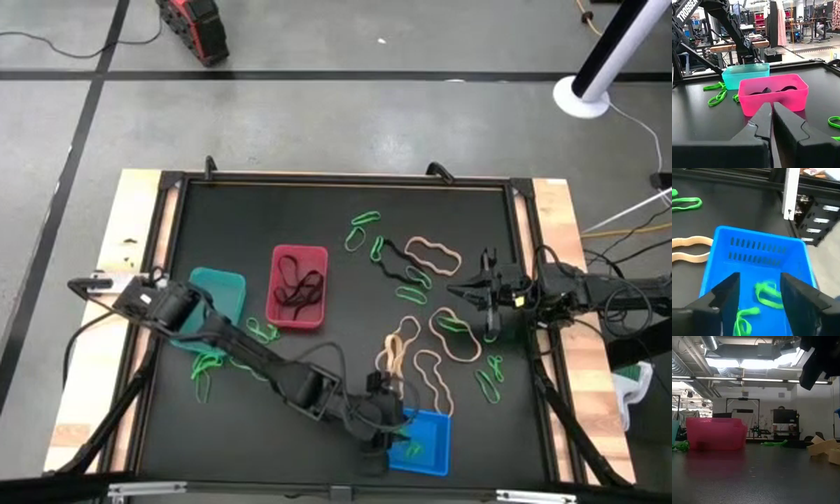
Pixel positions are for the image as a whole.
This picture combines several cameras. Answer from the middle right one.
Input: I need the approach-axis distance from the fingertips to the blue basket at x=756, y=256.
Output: 9.4 cm
